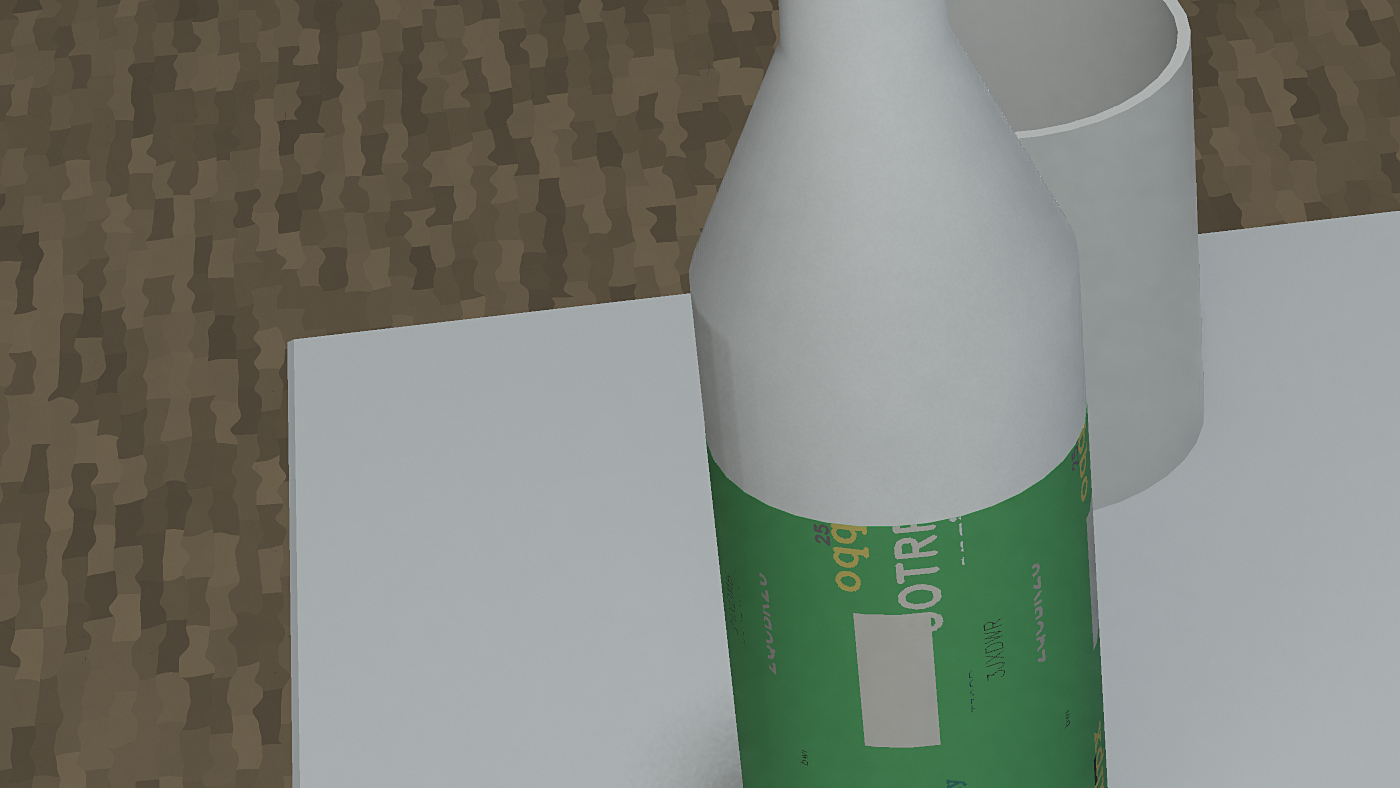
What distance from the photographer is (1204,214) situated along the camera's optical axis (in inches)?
118.27

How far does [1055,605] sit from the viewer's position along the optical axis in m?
0.97

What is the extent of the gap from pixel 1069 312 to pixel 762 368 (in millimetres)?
61

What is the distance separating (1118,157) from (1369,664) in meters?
0.13

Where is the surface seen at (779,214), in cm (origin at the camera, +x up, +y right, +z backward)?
(3.4, 1.5, -92.5)

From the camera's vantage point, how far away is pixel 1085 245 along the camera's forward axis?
1.15m

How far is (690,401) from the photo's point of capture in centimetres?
125.0

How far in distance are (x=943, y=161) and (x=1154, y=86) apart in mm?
237

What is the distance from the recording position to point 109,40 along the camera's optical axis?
330.1cm

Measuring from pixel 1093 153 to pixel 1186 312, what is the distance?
0.07 metres

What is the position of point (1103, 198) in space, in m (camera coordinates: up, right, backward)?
(0.046, 0.094, -1.149)

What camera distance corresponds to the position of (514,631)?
1.18 m

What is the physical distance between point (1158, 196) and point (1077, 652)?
0.20 meters

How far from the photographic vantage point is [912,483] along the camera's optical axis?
0.94 meters

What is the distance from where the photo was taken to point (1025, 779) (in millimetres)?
987

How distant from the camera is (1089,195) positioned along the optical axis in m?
1.15

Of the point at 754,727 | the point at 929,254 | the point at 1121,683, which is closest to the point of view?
the point at 929,254

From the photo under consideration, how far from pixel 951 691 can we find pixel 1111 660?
185mm

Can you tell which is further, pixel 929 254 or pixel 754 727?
pixel 754 727

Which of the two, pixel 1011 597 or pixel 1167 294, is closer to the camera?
pixel 1011 597

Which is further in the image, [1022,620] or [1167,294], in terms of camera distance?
[1167,294]

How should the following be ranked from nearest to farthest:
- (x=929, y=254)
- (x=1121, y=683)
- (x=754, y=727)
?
(x=929, y=254)
(x=754, y=727)
(x=1121, y=683)

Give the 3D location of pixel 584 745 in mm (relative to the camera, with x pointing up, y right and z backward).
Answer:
(-82, -27, -1138)
